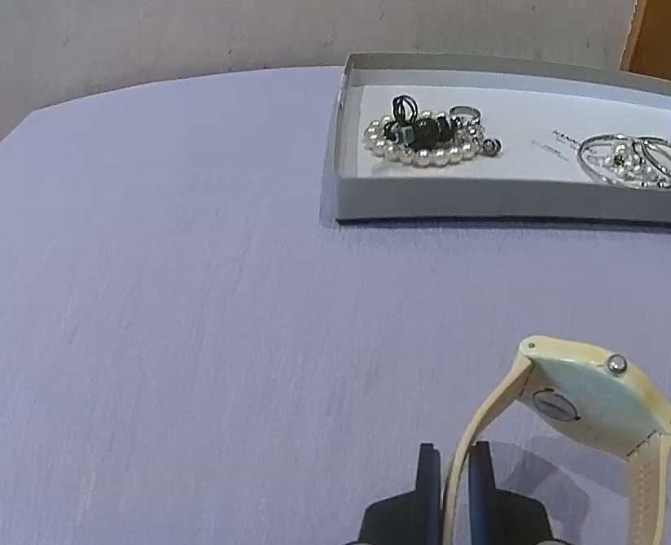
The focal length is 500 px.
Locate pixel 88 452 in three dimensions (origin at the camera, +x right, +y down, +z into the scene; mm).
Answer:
(-104, 66, 176)

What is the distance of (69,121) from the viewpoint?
1.389 feet

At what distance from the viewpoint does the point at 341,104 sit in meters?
0.304

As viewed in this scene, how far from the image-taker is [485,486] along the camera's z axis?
0.305 ft

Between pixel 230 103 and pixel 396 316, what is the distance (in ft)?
0.865

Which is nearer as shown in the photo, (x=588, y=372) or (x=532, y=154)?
(x=588, y=372)

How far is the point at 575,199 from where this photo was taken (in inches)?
9.30

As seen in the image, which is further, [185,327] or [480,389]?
[185,327]

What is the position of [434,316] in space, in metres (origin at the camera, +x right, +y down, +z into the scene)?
(0.042, 0.018, 0.210)

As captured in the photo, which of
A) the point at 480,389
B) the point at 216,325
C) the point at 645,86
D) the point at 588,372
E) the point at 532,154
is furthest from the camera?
the point at 645,86

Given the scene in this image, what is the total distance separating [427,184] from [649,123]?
0.247 meters

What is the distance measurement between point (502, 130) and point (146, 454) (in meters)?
0.292

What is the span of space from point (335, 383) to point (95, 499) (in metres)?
0.107

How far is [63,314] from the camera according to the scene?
9.19 inches

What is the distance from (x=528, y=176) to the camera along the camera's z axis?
0.919ft

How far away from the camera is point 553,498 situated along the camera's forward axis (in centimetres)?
14.5

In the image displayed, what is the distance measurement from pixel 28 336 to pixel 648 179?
378 mm

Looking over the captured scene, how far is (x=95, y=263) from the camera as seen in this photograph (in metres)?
0.259

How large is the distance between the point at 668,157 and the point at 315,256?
0.874ft

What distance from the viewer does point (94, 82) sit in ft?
1.558

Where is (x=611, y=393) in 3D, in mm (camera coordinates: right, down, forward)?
(68, 29, 108)

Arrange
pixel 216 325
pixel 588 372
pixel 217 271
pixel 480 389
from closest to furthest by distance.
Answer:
pixel 588 372 → pixel 480 389 → pixel 216 325 → pixel 217 271

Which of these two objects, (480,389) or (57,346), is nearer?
(480,389)
